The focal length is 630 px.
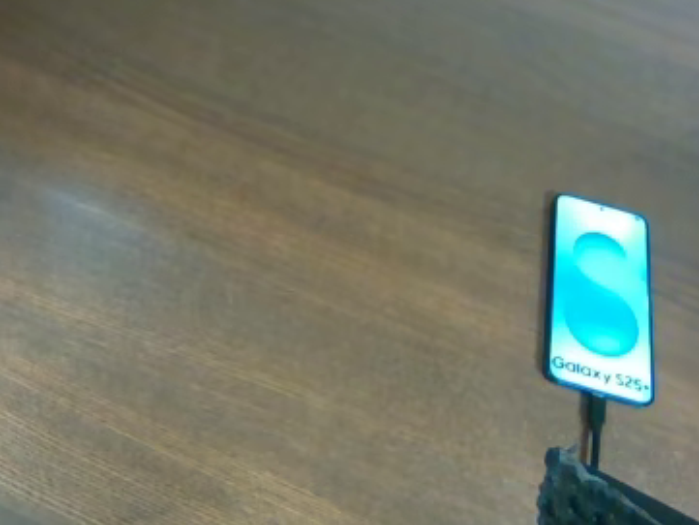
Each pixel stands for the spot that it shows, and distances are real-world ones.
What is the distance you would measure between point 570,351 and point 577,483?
1.277ft

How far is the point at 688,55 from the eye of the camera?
0.66m

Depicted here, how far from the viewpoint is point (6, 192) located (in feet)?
1.33

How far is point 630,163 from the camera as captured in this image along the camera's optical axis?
1.872 ft

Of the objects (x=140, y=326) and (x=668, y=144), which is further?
(x=668, y=144)

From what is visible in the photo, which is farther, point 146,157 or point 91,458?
point 146,157

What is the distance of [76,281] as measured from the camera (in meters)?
0.39

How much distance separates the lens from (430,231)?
0.48 metres

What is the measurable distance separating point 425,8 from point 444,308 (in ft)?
0.99

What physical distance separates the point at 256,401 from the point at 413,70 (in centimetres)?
32.3

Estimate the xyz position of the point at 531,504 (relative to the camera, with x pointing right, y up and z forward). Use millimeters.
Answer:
(111, -151, 410)

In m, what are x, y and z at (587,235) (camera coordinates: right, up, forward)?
(0.178, 0.020, 0.513)

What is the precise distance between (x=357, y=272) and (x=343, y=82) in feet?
0.58

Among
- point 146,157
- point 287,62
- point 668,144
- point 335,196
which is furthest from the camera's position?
point 668,144

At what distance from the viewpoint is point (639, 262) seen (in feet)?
1.69

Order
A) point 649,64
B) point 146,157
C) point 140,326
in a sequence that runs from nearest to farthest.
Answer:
point 140,326
point 146,157
point 649,64

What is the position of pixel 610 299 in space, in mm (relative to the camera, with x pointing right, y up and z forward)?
(187, -27, 490)

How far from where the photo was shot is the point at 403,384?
0.42 metres

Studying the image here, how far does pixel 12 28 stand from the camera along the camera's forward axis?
47.0cm

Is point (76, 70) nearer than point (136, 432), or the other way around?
point (136, 432)

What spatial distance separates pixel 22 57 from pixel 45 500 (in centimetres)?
33.4

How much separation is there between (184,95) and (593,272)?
337mm

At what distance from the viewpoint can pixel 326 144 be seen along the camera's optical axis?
49.8cm
